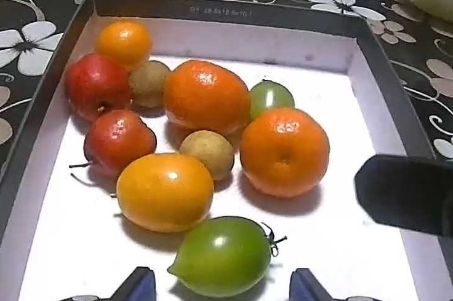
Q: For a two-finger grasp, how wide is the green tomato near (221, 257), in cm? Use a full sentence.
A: Edge to edge, the green tomato near (221, 257) spans 3.3 cm.
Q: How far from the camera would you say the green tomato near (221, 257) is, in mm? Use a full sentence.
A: The green tomato near (221, 257) has a depth from the camera of 160 mm.
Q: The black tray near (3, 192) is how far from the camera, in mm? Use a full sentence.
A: The black tray near (3, 192) has a depth from the camera of 152 mm.
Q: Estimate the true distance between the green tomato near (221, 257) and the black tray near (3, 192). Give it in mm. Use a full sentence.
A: A straight line from the green tomato near (221, 257) to the black tray near (3, 192) would be 82 mm long.
